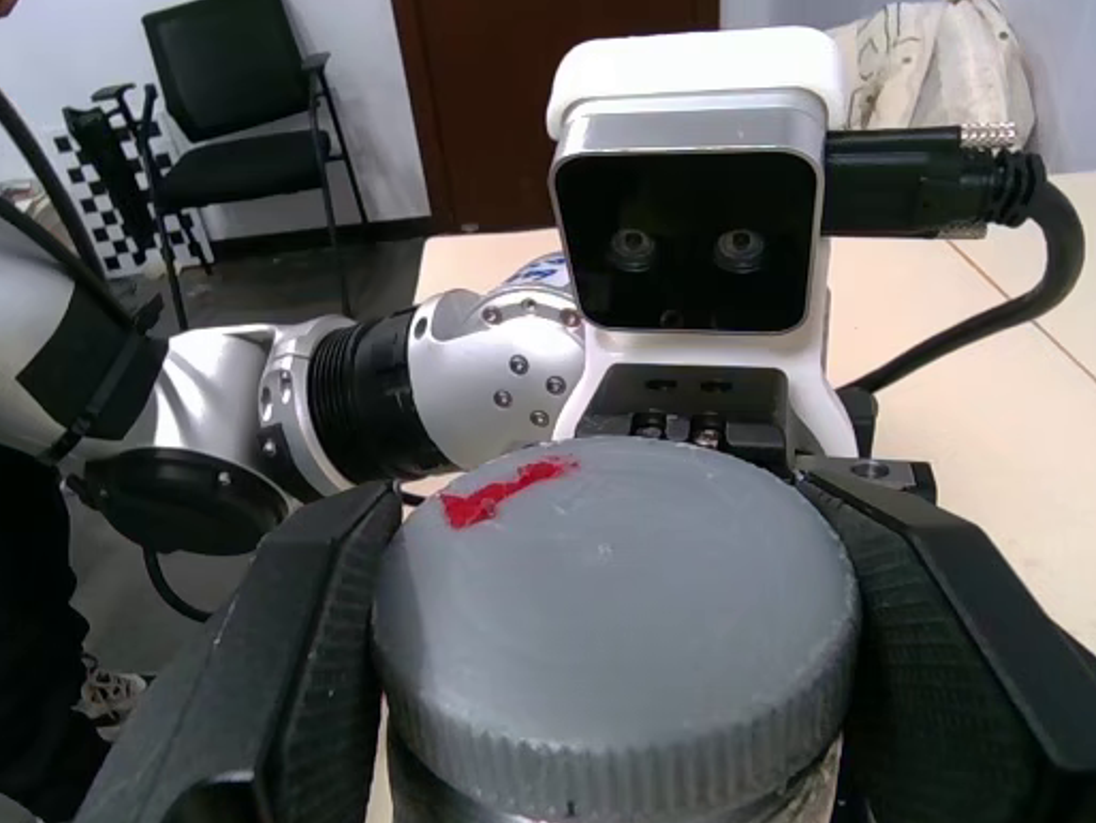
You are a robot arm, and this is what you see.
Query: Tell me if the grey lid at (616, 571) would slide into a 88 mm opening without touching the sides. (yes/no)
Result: yes
